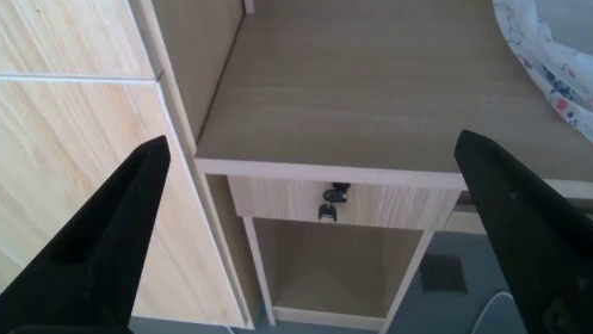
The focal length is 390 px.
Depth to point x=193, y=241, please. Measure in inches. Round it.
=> Point x=193, y=241 sits about 23in away.
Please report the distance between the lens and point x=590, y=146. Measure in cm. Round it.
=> Point x=590, y=146 sits about 45cm away.
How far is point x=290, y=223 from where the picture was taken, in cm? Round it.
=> Point x=290, y=223 sits about 101cm away.
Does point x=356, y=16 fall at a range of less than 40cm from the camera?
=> no
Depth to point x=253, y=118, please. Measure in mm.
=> Roughly 478mm from the viewpoint.
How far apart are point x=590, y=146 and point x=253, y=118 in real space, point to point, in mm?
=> It's about 379mm.
